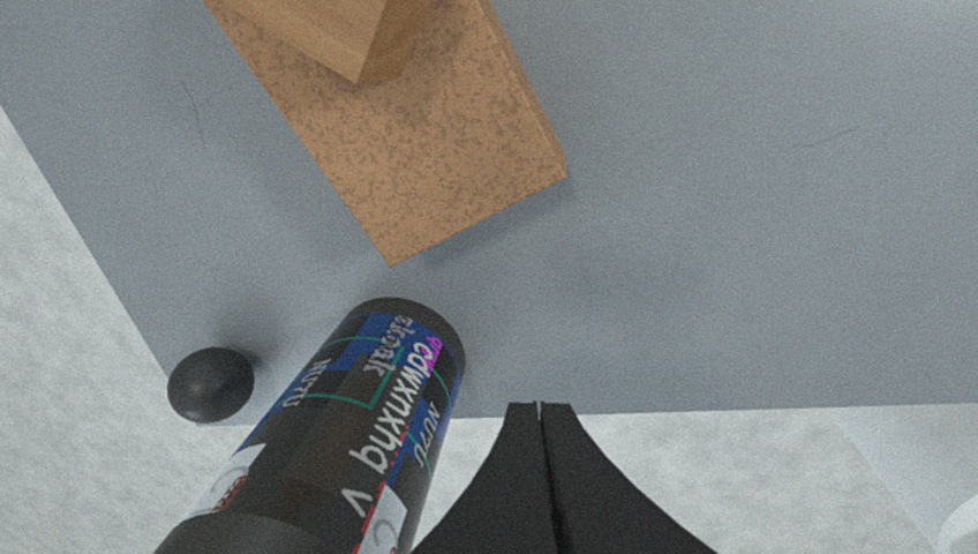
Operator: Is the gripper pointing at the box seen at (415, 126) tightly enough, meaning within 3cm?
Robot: no
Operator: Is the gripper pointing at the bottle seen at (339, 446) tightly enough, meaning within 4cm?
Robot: no
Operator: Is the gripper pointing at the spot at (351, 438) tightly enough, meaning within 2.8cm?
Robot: no
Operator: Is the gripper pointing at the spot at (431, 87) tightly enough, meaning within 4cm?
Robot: no
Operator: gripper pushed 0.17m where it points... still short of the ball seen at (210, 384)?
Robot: no
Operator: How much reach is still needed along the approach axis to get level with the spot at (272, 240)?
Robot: 0.118m
